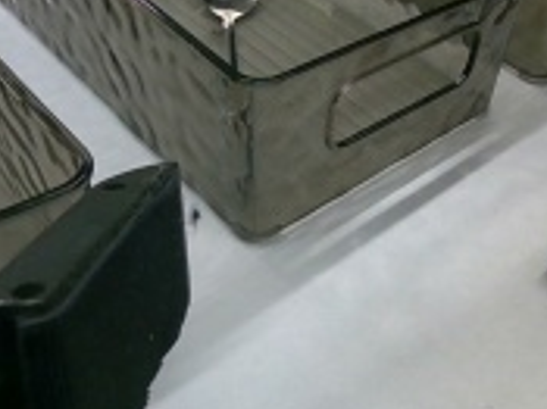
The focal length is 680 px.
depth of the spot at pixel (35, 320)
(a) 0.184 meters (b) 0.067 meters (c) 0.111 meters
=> (b)
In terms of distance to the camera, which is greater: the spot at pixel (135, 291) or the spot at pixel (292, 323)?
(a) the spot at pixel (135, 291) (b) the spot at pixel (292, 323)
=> (b)
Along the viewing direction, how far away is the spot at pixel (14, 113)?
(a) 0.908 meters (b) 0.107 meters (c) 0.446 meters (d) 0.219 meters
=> (d)
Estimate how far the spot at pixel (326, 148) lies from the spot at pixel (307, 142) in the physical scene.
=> 0.013 meters
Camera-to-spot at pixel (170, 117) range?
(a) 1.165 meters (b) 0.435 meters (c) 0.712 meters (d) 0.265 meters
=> (d)
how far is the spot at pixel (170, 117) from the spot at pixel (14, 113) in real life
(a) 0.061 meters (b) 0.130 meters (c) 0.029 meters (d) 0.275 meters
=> (a)
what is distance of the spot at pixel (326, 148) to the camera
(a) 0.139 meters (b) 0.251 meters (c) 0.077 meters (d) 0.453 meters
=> (b)
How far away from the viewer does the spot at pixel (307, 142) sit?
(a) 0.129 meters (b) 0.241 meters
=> (b)
